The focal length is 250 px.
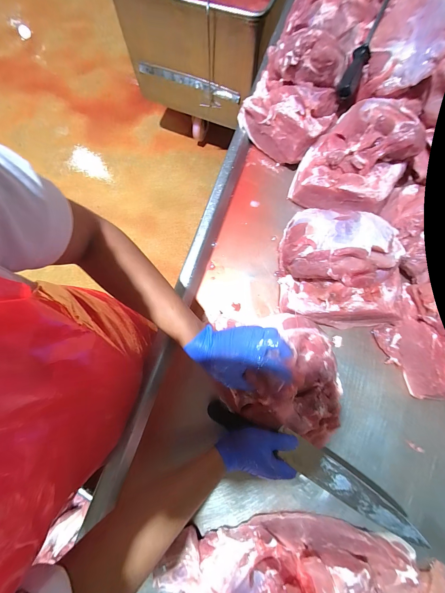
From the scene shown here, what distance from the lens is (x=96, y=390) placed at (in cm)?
28.8

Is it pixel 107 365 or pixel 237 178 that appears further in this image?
pixel 237 178

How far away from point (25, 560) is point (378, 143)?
72.2 centimetres

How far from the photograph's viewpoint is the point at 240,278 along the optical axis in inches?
21.48

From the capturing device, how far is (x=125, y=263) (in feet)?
1.123

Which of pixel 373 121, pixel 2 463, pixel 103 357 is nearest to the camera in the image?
pixel 2 463

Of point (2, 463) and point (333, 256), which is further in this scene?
point (333, 256)

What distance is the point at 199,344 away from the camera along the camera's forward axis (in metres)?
0.373

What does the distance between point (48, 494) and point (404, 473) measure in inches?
22.77

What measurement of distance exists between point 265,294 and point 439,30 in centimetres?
60.0

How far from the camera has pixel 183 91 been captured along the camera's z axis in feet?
3.736

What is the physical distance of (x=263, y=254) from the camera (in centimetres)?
55.4

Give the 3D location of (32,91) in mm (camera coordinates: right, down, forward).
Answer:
(-1246, -1344, 1633)

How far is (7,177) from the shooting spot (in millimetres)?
212

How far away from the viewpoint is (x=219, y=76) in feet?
3.430

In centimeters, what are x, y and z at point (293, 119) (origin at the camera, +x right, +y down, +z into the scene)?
(14.4, -36.1, 50.9)

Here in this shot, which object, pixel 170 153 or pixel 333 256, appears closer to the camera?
pixel 333 256

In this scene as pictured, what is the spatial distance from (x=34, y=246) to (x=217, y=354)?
0.822 feet

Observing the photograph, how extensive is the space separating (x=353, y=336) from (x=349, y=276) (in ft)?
0.491

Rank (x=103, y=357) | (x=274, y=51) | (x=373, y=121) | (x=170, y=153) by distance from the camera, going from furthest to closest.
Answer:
1. (x=170, y=153)
2. (x=274, y=51)
3. (x=373, y=121)
4. (x=103, y=357)

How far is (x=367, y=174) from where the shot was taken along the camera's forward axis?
488 mm

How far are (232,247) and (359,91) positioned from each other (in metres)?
0.454

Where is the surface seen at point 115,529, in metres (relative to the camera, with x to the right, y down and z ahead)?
(-0.131, 0.284, 0.304)
